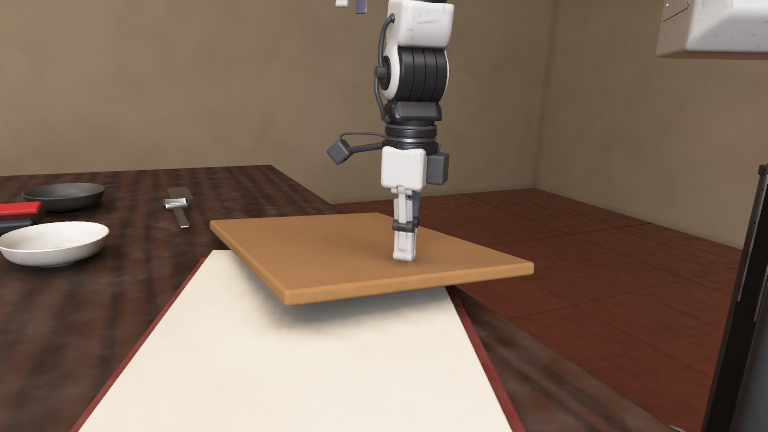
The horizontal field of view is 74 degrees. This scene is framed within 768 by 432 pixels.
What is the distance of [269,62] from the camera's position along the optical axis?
3.765m

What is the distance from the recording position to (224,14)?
11.641ft

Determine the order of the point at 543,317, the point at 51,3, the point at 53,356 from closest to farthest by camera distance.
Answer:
the point at 53,356, the point at 543,317, the point at 51,3

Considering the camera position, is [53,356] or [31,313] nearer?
[53,356]

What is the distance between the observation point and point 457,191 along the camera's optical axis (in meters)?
4.832

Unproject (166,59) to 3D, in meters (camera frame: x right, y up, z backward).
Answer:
(-1.463, 1.053, -3.459)

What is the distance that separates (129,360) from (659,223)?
4276mm

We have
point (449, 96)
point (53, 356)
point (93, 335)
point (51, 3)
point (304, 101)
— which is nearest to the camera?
point (53, 356)

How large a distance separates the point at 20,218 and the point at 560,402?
882 millimetres

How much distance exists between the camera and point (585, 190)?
15.307 feet

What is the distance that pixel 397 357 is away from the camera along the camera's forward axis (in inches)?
19.63

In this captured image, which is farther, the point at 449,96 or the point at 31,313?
the point at 449,96

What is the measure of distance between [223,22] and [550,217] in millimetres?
2857

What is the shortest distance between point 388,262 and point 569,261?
2745mm

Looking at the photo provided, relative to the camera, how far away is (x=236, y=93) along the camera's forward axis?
12.194 feet

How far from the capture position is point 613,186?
4.394 metres

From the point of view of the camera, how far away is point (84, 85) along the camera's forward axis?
328.8cm

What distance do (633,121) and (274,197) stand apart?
377.2 centimetres

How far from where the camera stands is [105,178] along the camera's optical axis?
139.1 centimetres

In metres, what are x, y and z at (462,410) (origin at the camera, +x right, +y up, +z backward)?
(0.065, -0.160, -0.423)

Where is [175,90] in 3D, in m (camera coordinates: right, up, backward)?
(-1.432, 0.862, -3.532)

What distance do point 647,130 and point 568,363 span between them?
13.297ft

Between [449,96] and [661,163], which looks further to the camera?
[449,96]
